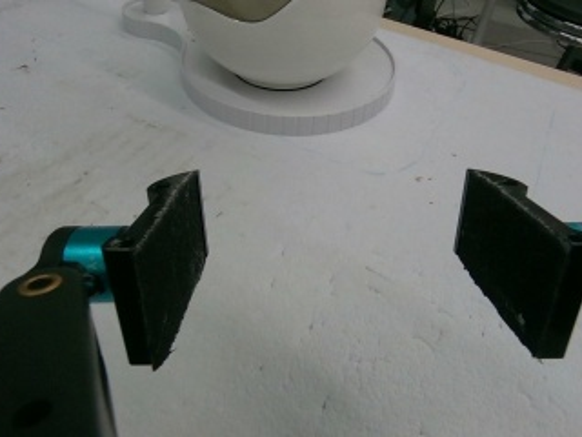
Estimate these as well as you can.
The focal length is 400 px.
The camera sees the spot at pixel 530,303 at a depth of eighty-two millimetres.
From the lens, the spot at pixel 224,66 is about two hundred sixty-seven millimetres away.
Between the spot at pixel 224,115 and the spot at pixel 466,303, the more distant from the lens is the spot at pixel 224,115.
Comparing the spot at pixel 164,30 and the spot at pixel 257,119, the more distant object is the spot at pixel 164,30.
